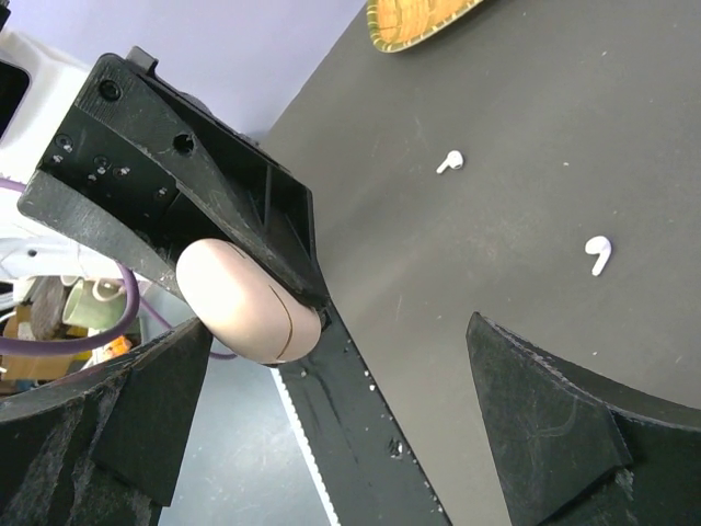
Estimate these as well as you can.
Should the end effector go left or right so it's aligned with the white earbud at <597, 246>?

Right.

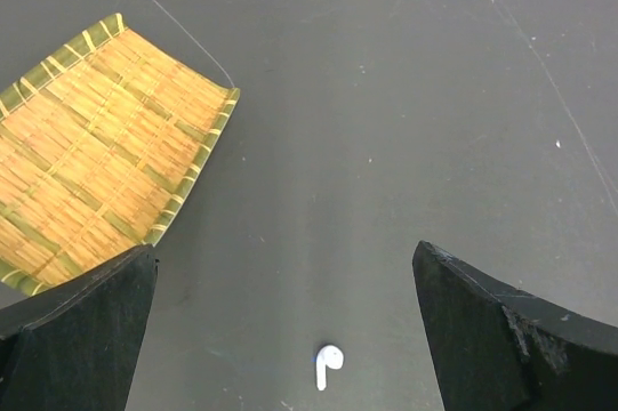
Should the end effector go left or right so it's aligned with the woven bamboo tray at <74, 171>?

Left.

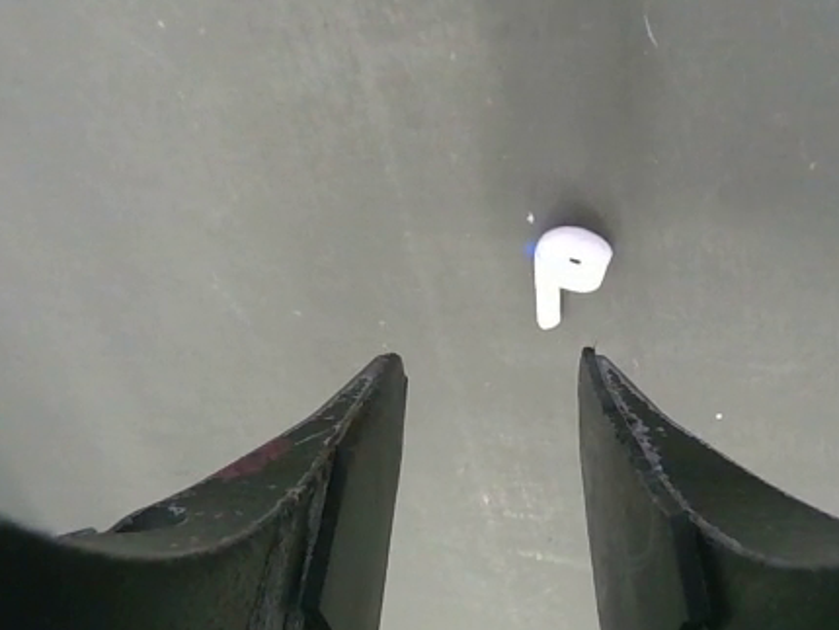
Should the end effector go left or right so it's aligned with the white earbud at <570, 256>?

Right.

